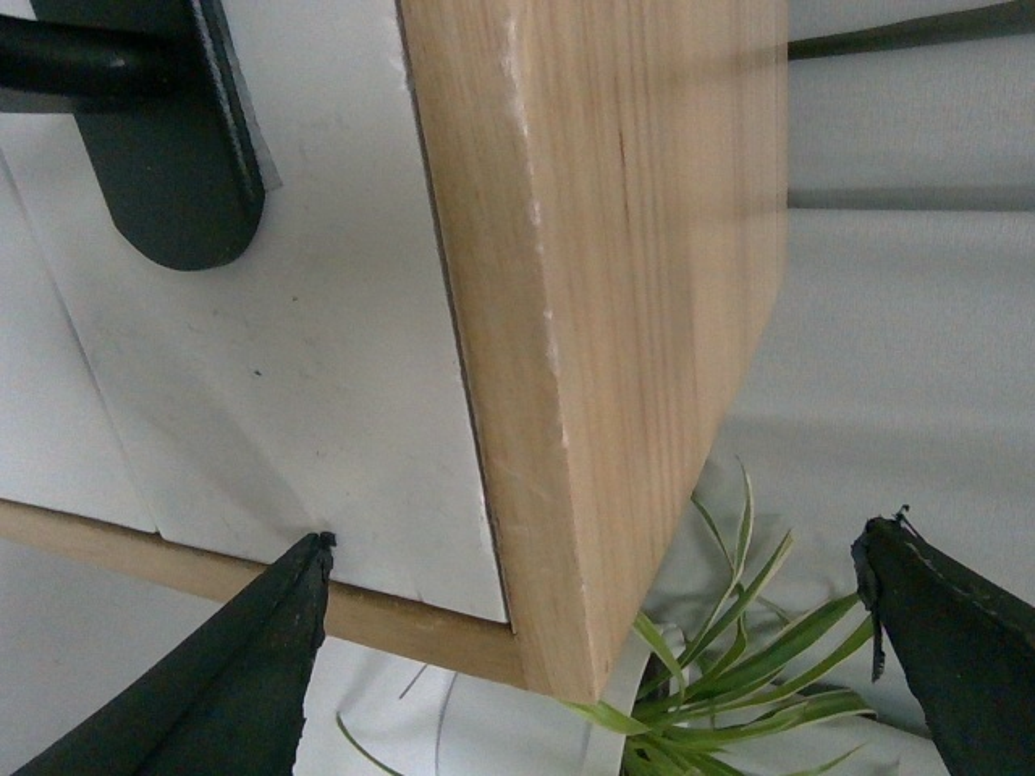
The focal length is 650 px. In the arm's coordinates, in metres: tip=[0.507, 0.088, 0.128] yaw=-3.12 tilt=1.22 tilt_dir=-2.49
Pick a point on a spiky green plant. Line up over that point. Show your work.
Spiky green plant: at (728, 647)
Spot straight below the gripper: (568, 540)
Offset right in the picture ≈ 0.388 m
Offset up in the picture ≈ -0.129 m
Picture right, in the arm's axes = (cos(yaw), sin(yaw)) = (cos(-3.12), sin(-3.12)) = (-1.000, -0.022)
Picture up, in the arm's axes = (-sin(yaw), cos(yaw)) = (0.022, -1.000)
Move = offset right * picture right + offset up * picture up = 0.388 * (-1.000, -0.022) + (-0.129) * (0.022, -1.000) = (-0.391, 0.120) m
Goal = tip + move = (0.507, 0.088) + (-0.391, 0.120) = (0.116, 0.208) m
Distance to move = sqrt((-0.391)^2 + 0.120^2) = 0.409 m
Lined up already (within 0.02 m)? 0.409 >= 0.02, so no
